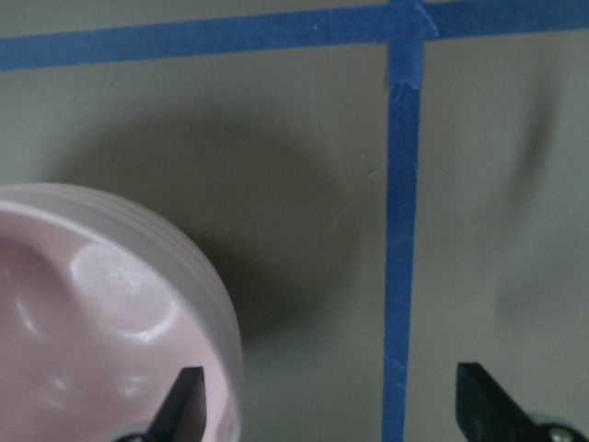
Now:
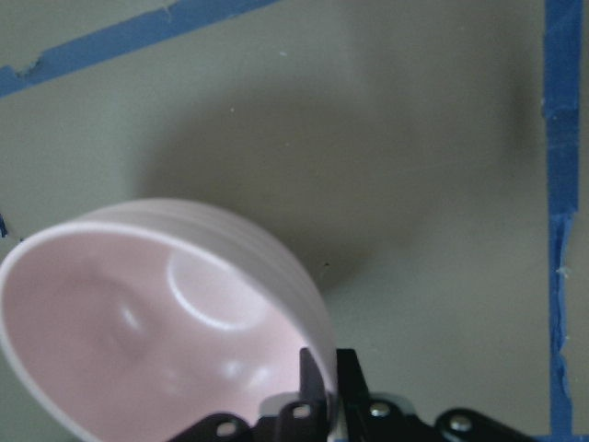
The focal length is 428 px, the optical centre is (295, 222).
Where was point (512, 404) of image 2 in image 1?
out of view
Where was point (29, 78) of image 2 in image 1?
out of view
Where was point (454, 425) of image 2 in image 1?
on the gripper
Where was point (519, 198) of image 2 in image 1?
out of view
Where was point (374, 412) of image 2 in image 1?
on the gripper
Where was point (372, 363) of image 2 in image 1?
out of view
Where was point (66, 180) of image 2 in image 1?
out of view
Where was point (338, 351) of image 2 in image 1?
on the gripper
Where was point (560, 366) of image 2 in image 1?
out of view
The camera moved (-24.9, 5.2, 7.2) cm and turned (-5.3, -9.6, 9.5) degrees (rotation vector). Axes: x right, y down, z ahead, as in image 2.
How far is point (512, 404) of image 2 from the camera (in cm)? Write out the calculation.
In image 1: out of view, so can't triangulate
Depth ≈ 21.1 cm
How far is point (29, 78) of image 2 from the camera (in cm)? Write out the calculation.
In image 1: out of view, so can't triangulate
Depth ≈ 16.7 cm
